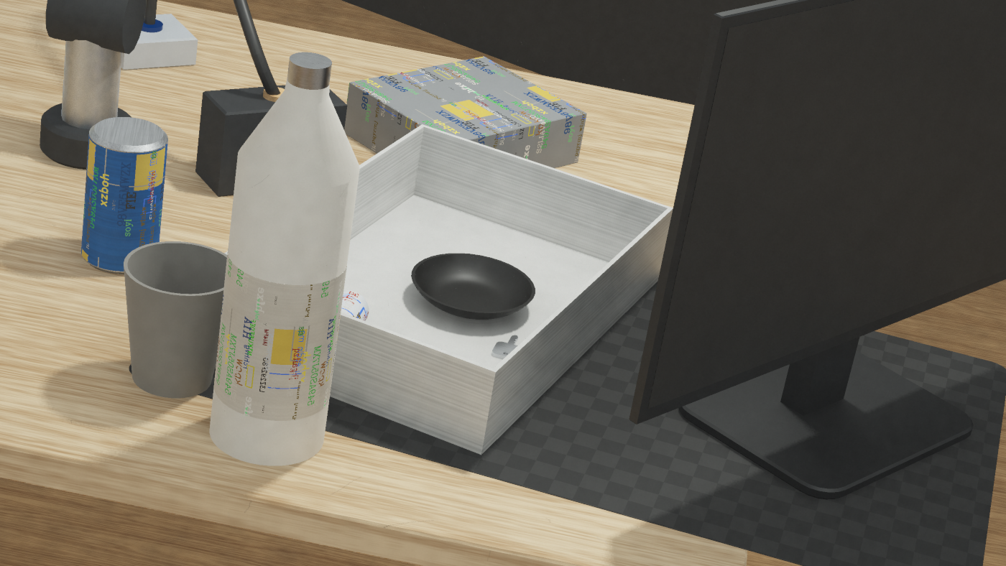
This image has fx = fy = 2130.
depth of the bottle near [285, 275]
[meters] Just the number. 1.52
Is it the cup near [174, 320] or the bowl near [473, 285] that's farther from the camera? bowl
Assess if the box near [467, 110] is at a larger distance from the camera than the surface at [195, 391]. Write 1 for yes and 0 for no. 1
What depth would a depth sensor at the camera report for the surface at [185, 534], in meters? Just the number. 3.12
